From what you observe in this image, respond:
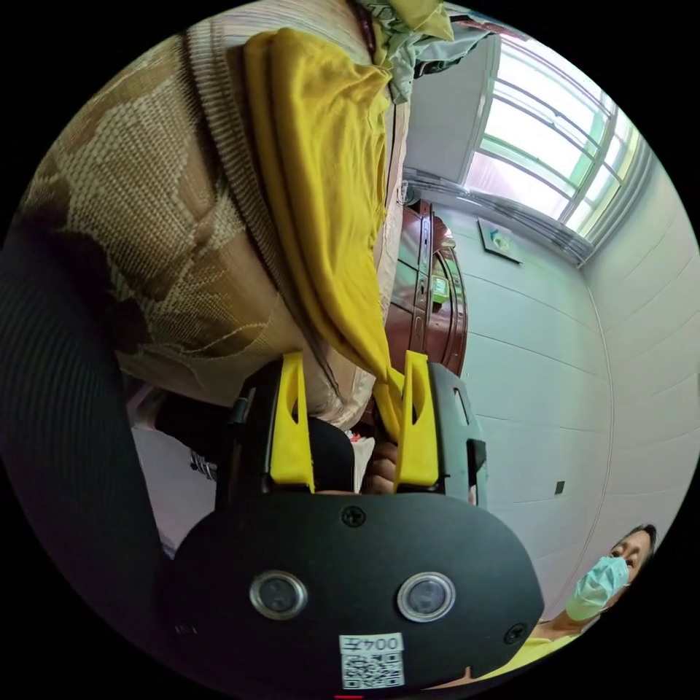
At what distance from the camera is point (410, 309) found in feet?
3.97

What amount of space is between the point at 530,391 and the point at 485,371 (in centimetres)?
48.9

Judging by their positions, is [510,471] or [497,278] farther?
[497,278]

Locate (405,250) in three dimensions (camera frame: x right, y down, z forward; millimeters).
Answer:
(374, -779, 1356)

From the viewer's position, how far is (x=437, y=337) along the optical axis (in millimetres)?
1357

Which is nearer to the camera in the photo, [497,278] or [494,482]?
[494,482]

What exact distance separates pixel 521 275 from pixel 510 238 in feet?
2.21

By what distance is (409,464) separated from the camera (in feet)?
0.21

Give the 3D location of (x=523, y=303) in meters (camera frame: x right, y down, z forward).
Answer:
(1.628, -0.516, 1.542)

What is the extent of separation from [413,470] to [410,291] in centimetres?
131.8

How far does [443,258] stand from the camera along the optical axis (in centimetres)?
161.8

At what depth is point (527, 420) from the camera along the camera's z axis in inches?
48.21

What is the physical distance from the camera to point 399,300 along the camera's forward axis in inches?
47.19

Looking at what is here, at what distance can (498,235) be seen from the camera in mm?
1859

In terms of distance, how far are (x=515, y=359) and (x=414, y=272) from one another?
108.4 cm

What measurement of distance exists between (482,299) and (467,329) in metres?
0.44

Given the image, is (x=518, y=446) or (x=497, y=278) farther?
(x=497, y=278)

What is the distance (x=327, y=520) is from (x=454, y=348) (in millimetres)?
1482

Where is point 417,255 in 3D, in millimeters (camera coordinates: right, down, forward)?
(470, -759, 1385)

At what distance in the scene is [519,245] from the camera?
1.82 meters

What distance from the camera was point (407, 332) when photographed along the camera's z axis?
1.16 metres
